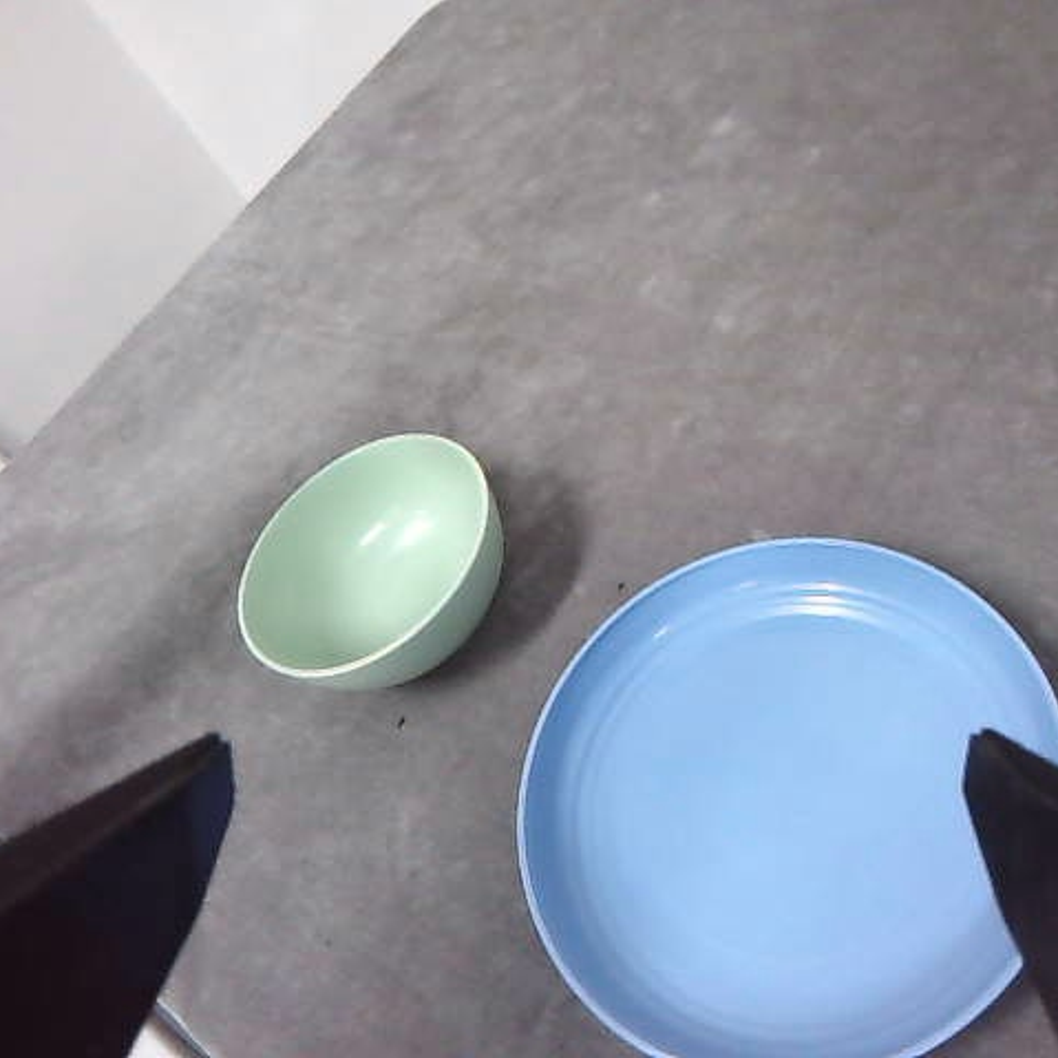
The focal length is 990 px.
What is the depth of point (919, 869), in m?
0.338
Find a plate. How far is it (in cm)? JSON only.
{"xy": [791, 789], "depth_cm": 37.1}
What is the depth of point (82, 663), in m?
0.583
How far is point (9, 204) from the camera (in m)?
1.178
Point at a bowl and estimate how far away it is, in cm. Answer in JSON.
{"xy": [369, 559], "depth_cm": 53.6}
